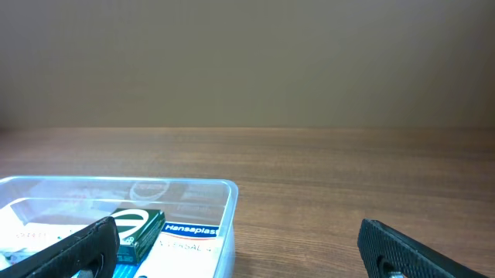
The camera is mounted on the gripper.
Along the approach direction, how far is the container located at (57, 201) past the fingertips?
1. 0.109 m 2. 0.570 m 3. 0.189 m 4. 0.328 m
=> 3.
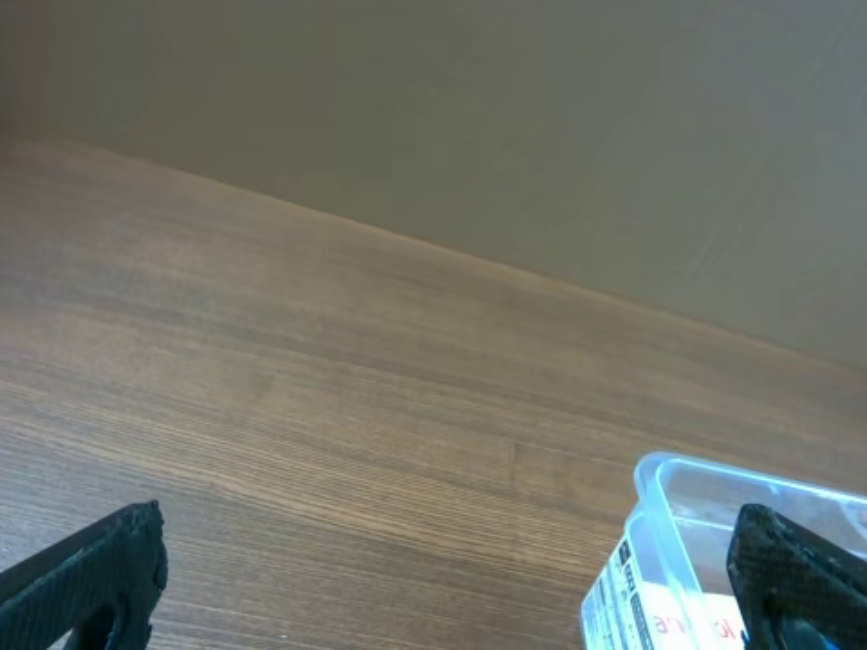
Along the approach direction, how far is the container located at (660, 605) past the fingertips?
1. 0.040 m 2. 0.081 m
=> 2.
